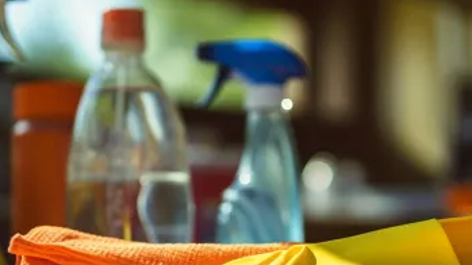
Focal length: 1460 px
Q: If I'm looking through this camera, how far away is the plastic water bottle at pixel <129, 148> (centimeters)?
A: roughly 127.3 cm
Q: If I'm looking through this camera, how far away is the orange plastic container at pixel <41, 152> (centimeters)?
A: roughly 126.2 cm
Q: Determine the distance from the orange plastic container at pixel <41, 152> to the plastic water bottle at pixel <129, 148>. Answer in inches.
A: roughly 3.0 in
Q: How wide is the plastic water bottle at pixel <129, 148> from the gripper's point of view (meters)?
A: roughly 0.101 m
